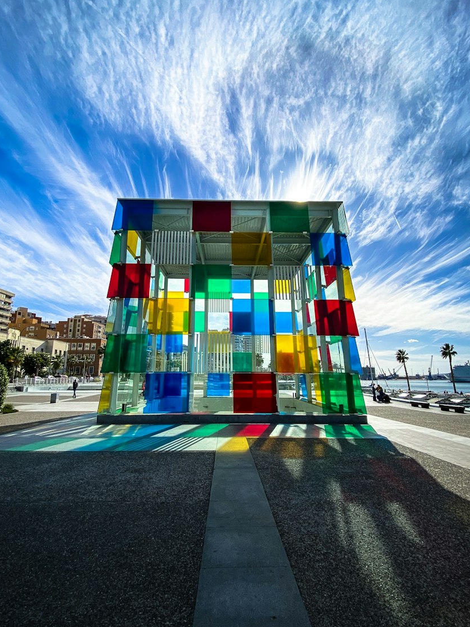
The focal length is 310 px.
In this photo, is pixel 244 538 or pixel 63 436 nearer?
pixel 244 538

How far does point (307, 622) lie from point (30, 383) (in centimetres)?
5691

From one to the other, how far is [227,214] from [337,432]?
11335 millimetres

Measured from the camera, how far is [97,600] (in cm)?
313

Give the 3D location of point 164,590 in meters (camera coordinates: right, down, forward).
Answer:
(-0.77, 2.99, 3.32)

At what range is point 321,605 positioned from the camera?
319cm

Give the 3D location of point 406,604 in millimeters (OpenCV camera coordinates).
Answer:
(1727, 2936, 3252)

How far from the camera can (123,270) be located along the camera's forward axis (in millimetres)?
15109

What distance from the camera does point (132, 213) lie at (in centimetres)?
1571

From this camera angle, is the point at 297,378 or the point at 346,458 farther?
the point at 297,378

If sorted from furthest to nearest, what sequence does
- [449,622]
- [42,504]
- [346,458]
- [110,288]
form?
[110,288], [346,458], [42,504], [449,622]

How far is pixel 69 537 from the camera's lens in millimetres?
4281

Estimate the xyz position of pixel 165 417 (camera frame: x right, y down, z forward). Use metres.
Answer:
(-3.19, 4.74, 14.03)

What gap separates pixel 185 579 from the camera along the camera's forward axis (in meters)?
3.52

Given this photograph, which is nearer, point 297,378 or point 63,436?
point 63,436

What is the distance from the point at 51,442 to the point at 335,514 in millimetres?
9389

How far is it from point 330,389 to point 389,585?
1262cm

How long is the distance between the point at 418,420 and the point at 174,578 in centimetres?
1690

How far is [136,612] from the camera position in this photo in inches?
117

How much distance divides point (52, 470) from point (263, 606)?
20.6ft

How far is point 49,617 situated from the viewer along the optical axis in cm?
286

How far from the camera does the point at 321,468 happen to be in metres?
7.79

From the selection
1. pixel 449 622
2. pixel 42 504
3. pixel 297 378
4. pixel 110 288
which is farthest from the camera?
pixel 297 378
